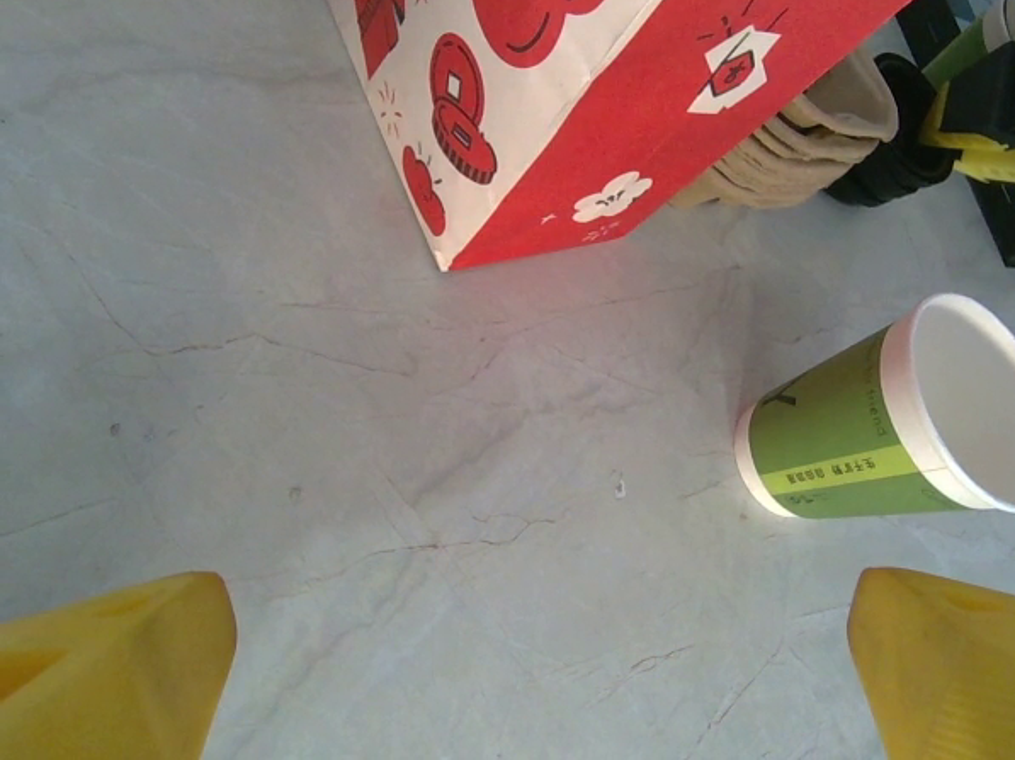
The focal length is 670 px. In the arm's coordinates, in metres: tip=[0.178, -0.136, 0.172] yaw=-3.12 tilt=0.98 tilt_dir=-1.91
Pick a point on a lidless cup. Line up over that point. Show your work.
Lidless cup: at (852, 446)
Spot straight below the gripper: (314, 639)
Gap right in the picture ~ 0.184 m
Gap up in the picture ~ 0.070 m
Picture right, in the arm's axes = (cos(yaw), sin(yaw)) = (cos(-3.12), sin(-3.12)) = (-1.000, -0.022)
Picture up, in the arm's axes = (-sin(yaw), cos(yaw)) = (0.022, -1.000)
Move = gap right * picture right + gap up * picture up = 0.184 * (-1.000, -0.022) + 0.070 * (0.022, -1.000) = (-0.182, -0.074) m
New position = tip + move = (0.178, -0.136) + (-0.182, -0.074) = (-0.004, -0.210) m
Length of the move = sqrt((-0.182)**2 + (-0.074)**2) = 0.196 m
Already lined up (within 0.02 m)? 0.196 >= 0.02, so no
